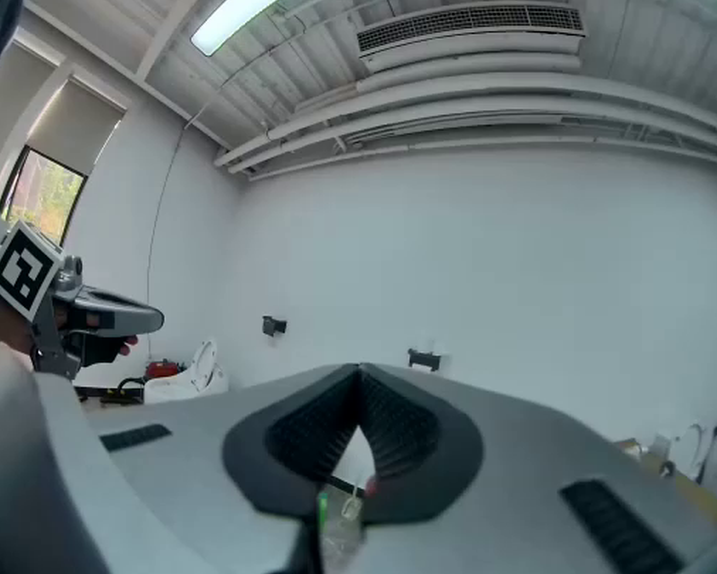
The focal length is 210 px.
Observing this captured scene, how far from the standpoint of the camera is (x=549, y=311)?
0.878m

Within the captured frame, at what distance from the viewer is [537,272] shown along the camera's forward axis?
0.927 metres

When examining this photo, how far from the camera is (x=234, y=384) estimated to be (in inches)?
67.14

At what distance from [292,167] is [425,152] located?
3.975 feet

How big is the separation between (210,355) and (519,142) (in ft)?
8.752

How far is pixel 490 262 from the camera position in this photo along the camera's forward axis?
104.4cm

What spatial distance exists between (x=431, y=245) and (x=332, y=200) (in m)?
0.865

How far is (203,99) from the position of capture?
4.101ft

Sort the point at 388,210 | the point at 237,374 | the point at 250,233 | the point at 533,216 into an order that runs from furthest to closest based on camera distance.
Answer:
the point at 250,233 → the point at 237,374 → the point at 388,210 → the point at 533,216

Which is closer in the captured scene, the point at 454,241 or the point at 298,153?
the point at 454,241

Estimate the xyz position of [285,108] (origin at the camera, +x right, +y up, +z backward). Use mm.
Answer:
(-644, 1517, -1402)

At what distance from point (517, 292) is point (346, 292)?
1.000 m

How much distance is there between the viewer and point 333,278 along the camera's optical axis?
1.448 metres

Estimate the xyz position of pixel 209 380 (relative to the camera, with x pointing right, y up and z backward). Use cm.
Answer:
(-109.2, -72.1, -136.0)

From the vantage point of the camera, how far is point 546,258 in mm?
913

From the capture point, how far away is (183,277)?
1.741 metres

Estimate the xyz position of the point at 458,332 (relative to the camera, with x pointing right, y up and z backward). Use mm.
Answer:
(524, -249, -1070)

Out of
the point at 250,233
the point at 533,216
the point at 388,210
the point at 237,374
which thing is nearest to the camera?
the point at 533,216

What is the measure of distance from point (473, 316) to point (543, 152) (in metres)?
1.169

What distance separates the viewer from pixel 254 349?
1663mm

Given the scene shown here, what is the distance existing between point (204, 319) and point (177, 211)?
111.8cm

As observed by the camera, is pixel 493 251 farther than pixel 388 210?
No

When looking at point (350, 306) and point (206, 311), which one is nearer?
point (350, 306)
